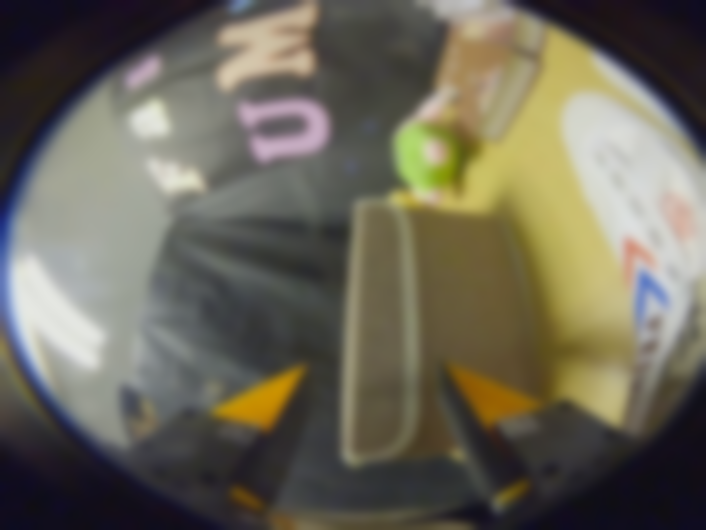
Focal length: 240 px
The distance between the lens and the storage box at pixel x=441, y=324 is 17 cm.
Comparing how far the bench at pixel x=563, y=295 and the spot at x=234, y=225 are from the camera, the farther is the spot at x=234, y=225.
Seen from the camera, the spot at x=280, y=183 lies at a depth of 94 cm.
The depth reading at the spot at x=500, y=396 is 8 cm.
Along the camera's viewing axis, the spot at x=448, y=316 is 17 cm out.
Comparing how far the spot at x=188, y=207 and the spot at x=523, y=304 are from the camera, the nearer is the spot at x=523, y=304.
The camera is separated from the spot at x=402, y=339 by 16 cm.
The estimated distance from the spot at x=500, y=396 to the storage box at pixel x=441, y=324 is 9 cm.
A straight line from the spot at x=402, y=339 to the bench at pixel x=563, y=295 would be 15 cm long.
